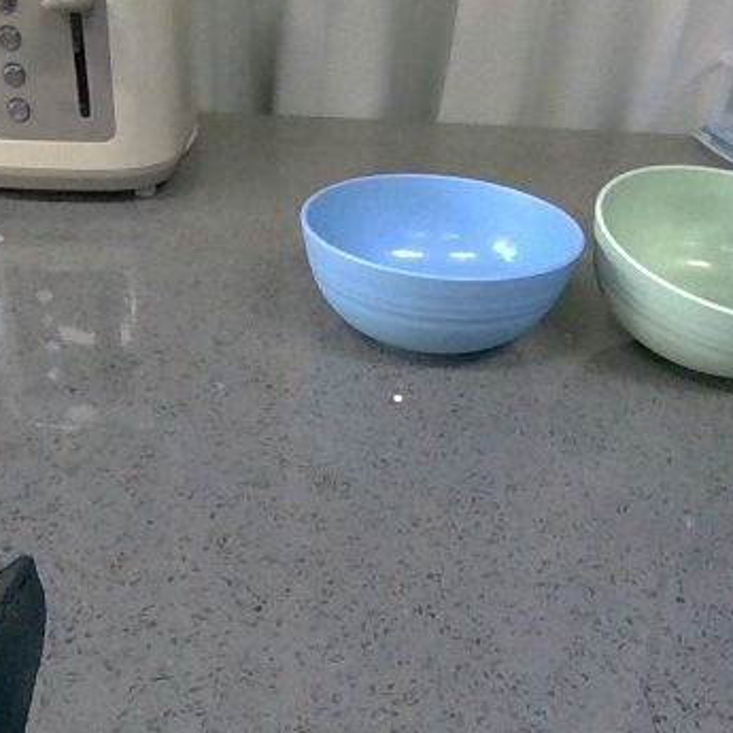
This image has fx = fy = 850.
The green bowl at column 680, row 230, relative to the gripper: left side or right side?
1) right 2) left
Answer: 1
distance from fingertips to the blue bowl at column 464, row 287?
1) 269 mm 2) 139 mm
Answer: 1
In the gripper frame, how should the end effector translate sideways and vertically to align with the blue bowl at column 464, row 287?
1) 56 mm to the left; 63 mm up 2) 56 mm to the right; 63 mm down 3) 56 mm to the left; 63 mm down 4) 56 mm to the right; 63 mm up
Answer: 2
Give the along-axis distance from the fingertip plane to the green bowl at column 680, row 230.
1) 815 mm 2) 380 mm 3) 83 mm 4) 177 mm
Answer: 2
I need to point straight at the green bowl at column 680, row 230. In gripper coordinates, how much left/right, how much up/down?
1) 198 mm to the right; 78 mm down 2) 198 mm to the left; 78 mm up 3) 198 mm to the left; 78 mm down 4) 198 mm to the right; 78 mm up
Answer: 1
